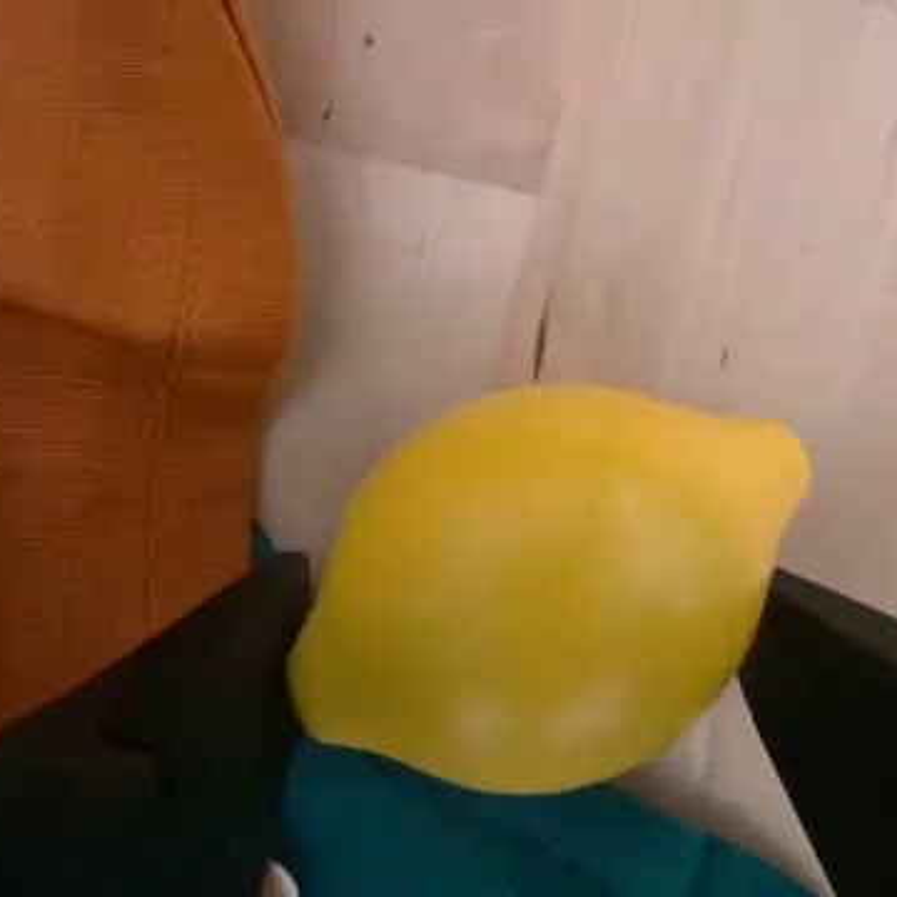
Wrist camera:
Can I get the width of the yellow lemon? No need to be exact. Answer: 0.04m
